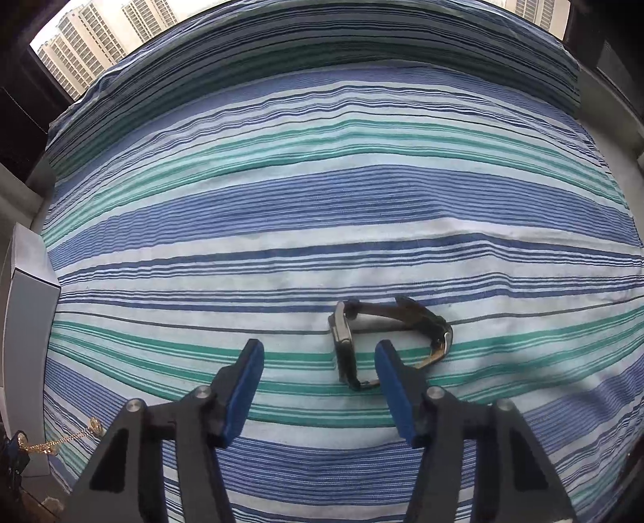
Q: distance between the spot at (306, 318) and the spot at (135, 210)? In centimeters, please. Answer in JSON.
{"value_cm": 24.1}
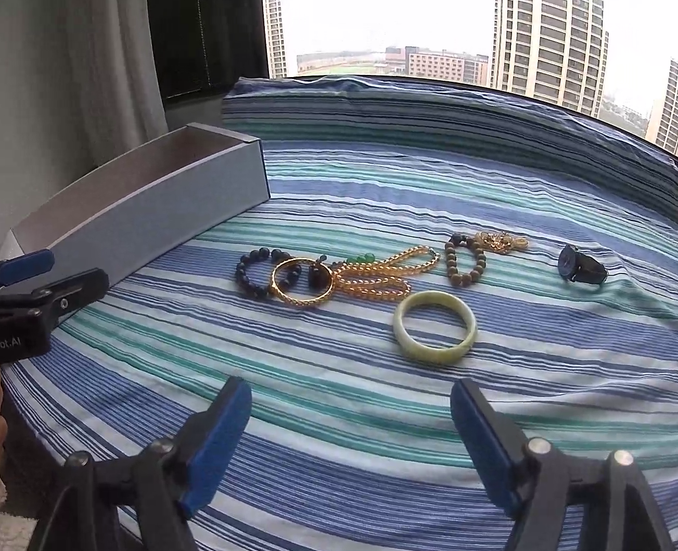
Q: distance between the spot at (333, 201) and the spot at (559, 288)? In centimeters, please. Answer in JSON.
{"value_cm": 33.3}
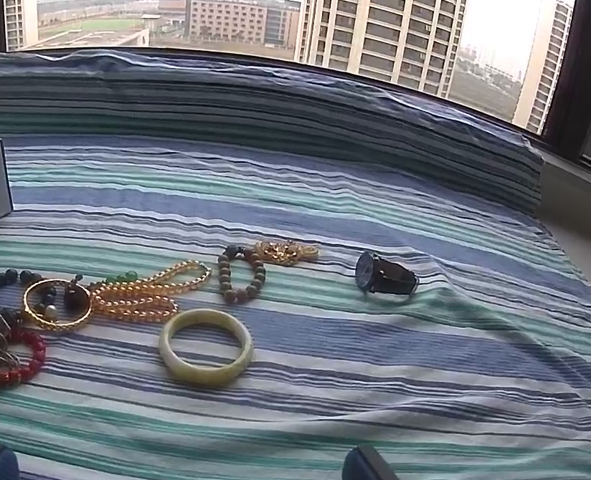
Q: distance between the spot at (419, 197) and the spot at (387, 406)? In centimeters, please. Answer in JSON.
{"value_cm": 46.0}
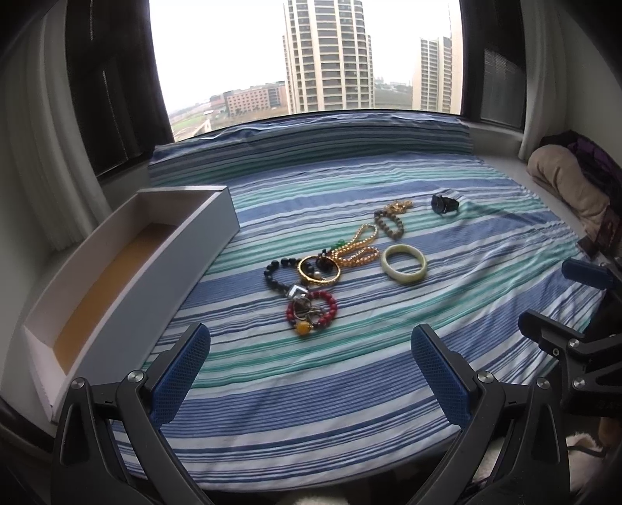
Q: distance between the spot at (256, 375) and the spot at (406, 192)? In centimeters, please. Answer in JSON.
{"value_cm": 51.5}
